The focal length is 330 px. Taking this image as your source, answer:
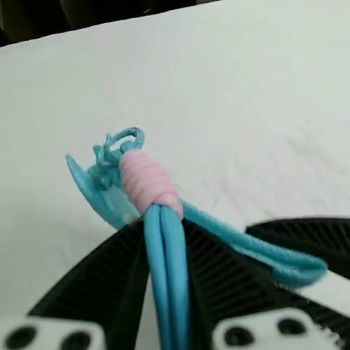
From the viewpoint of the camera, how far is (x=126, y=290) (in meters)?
0.094

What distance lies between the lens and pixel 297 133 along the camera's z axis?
1.326 feet

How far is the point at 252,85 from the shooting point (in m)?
0.448

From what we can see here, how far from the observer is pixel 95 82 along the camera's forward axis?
1.570ft

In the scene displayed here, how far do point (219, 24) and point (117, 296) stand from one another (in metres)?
0.500

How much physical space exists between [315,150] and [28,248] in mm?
349

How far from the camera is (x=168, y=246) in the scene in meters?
0.108

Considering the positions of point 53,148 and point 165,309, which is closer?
point 165,309

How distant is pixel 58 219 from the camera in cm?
38.5

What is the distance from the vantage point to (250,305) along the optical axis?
0.272 ft

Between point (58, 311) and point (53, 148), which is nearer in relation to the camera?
point (58, 311)

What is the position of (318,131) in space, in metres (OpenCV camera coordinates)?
(0.177, -0.054, 0.402)

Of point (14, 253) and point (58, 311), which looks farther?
point (14, 253)

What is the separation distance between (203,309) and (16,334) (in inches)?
1.73

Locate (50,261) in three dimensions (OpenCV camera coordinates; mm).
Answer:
(-135, 94, 363)

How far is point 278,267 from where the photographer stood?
13.5cm

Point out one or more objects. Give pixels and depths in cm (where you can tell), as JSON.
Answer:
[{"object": "pink sleeve", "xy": [147, 183], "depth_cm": 12.8}, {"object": "pouch", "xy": [95, 188]}]

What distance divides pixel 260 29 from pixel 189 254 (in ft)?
1.558
